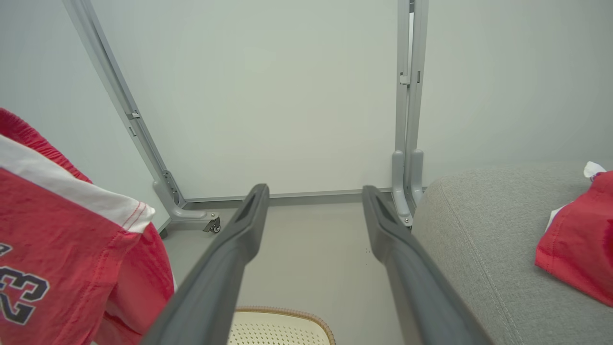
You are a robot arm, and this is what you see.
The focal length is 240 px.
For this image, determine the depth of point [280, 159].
approx. 925 millimeters
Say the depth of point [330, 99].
approx. 786 millimeters
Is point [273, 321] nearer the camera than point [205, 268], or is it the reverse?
point [205, 268]
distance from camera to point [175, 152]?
approx. 972 millimeters
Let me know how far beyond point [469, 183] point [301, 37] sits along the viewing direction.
approx. 261 millimeters
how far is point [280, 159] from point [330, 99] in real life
approx. 301 millimeters
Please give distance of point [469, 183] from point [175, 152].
approx. 1009 millimeters
